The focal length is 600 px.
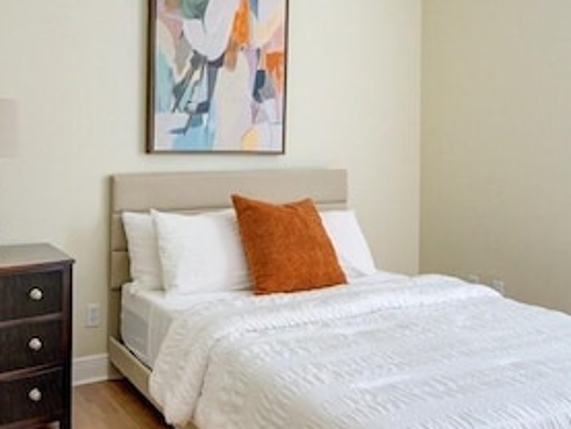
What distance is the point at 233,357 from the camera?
2109 mm

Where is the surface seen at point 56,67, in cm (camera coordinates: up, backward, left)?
(74, -282, 115)

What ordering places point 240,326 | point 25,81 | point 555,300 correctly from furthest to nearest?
1. point 555,300
2. point 25,81
3. point 240,326

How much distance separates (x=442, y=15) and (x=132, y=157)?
7.86ft

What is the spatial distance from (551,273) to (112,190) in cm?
253

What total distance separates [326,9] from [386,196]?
135 cm

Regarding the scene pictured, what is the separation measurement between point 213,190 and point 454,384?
5.93ft

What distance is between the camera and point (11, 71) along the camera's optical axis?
2.69 metres

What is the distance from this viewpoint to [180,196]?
3255mm

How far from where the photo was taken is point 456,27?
13.5ft

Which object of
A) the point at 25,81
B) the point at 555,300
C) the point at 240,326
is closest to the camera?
the point at 240,326

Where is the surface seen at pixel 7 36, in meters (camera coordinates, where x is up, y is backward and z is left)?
(0.86, -2.66, 1.34)

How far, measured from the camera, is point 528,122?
3.78m

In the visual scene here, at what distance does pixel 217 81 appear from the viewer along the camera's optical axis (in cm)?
336

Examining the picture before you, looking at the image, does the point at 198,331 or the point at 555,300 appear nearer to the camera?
the point at 198,331

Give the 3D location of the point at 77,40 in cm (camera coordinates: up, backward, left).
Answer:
(89, -287, 106)

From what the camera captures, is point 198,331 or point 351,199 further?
point 351,199

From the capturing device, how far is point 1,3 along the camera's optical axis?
8.61ft

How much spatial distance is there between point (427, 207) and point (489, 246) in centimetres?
54

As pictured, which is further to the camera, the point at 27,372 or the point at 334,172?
the point at 334,172

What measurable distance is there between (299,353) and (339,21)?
254cm

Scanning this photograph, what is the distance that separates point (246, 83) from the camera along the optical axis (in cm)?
349

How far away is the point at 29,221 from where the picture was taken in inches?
112
